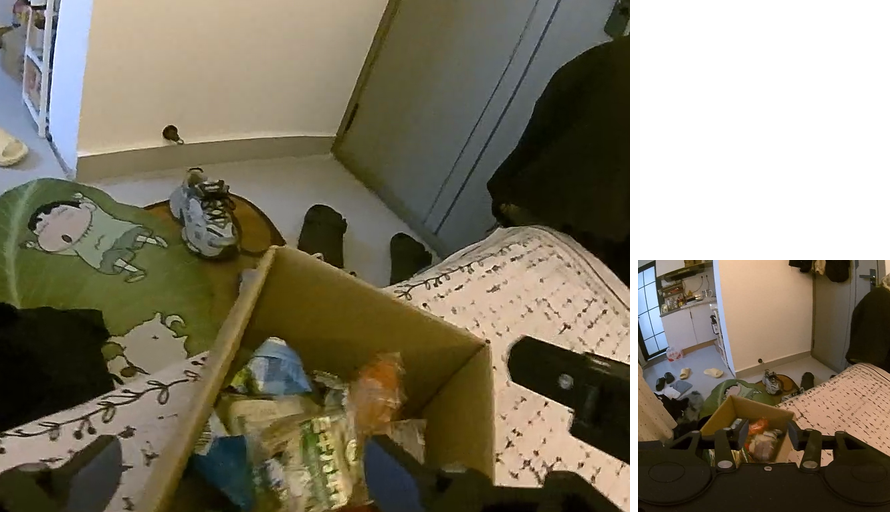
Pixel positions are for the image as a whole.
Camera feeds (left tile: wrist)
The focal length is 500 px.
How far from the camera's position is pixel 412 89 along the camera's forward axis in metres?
1.452

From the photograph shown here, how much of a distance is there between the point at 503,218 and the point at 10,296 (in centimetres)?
91.8

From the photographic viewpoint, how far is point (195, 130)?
4.314 feet

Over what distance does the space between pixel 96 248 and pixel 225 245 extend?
276 millimetres

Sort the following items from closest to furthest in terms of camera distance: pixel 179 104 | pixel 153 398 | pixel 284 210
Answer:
pixel 153 398
pixel 179 104
pixel 284 210

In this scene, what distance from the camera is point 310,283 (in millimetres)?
297

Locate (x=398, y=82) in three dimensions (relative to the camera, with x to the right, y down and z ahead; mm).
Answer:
(271, -545, 1487)

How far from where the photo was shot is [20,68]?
141.4 cm

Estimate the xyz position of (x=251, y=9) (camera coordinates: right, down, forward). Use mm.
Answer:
(-142, -638, 1163)

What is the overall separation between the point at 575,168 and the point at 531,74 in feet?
2.029

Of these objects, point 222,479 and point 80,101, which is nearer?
point 222,479

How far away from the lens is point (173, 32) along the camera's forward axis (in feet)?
3.505

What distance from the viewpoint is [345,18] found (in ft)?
4.494

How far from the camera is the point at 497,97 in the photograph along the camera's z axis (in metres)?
1.250

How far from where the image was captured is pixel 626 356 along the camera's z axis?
1.689ft

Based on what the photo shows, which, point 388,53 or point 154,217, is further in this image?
point 388,53

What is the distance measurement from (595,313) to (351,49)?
1.177 m

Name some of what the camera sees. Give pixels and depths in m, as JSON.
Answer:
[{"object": "grey door", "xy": [506, 53], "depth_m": 1.199}, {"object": "green cartoon rug", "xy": [76, 260], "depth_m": 0.939}]
